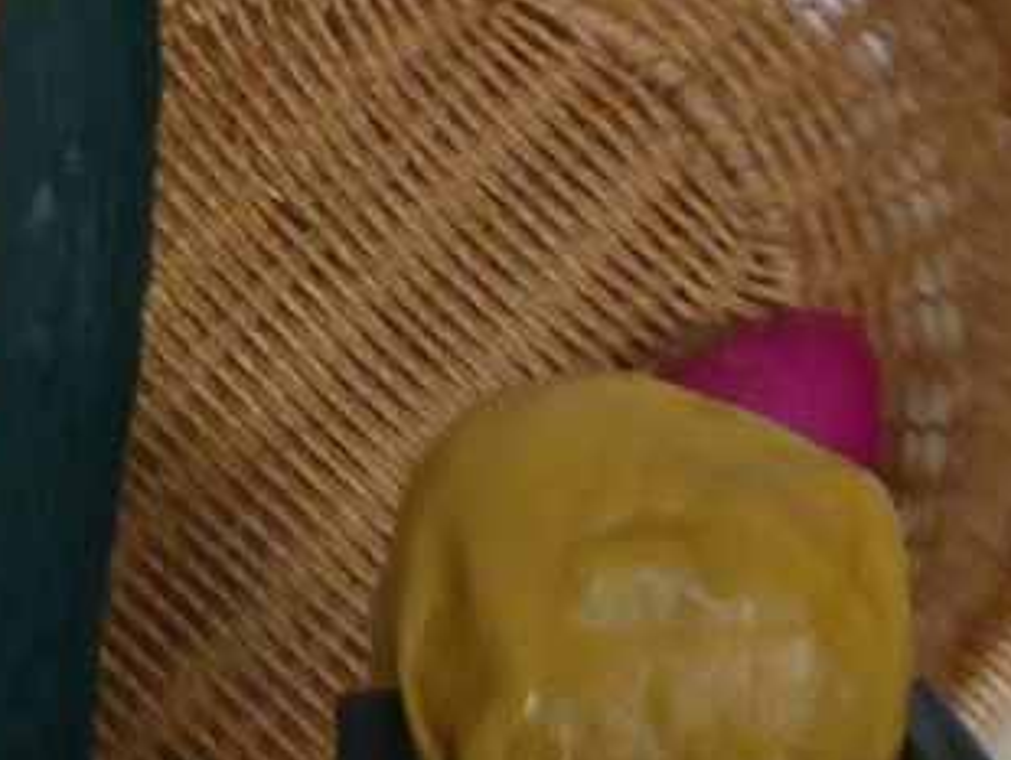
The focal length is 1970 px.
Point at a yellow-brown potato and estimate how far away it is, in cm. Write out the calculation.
Position in the image: (663, 696)
Edge pixels: (406, 702), (905, 702)
Span in pixels = 905 − 406 = 499 px
Physical span ≈ 4.3 cm
Distance = focal length × physical span ÷ span in pixels = 1970 × 4.3 ÷ 499 = 17.0 cm
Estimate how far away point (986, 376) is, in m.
0.38
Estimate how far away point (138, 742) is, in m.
0.39
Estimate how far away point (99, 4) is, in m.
0.34
